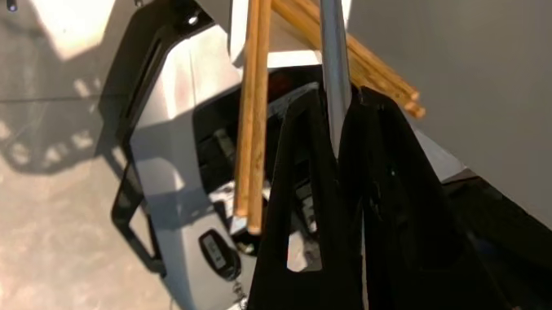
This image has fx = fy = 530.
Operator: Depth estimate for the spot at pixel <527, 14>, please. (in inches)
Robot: Maybe 10.2 in.
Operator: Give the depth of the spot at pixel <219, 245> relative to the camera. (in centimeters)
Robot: It's roughly 57.7 cm from the lens.
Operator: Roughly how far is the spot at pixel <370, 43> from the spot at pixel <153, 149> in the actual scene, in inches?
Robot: 16.1 in
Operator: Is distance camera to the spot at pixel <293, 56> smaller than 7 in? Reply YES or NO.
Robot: NO
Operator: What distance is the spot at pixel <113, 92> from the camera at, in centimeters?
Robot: It's about 92.0 cm away.
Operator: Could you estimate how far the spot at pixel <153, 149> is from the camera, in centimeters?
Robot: It's roughly 72.0 cm from the lens.
